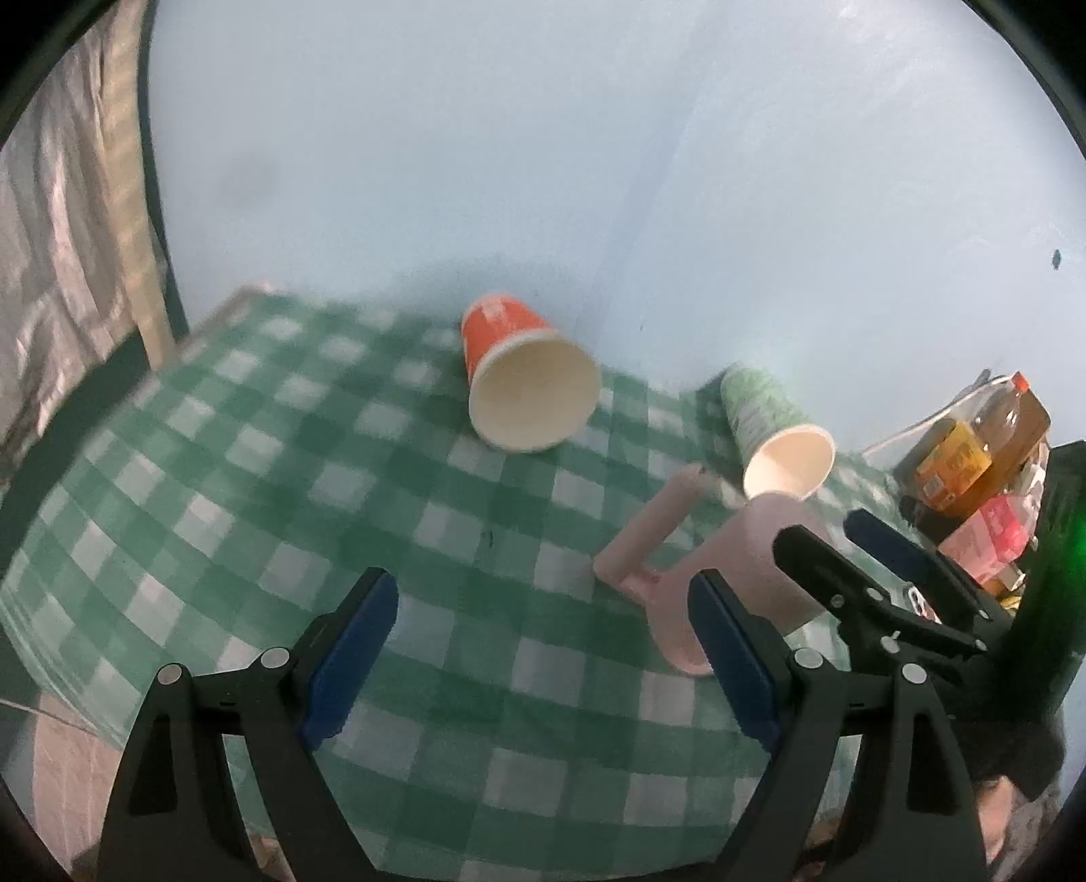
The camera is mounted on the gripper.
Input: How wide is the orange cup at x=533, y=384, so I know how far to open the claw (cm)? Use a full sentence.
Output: The orange cup at x=533, y=384 is approximately 10.4 cm in width.
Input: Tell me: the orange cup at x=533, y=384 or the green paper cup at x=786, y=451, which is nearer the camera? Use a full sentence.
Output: Comparing the orange cup at x=533, y=384 and the green paper cup at x=786, y=451, the smaller distance from the camera belongs to the orange cup.
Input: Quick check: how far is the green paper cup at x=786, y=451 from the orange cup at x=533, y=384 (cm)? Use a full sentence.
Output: The segment joining the green paper cup at x=786, y=451 and the orange cup at x=533, y=384 has a length of 25.0 cm.
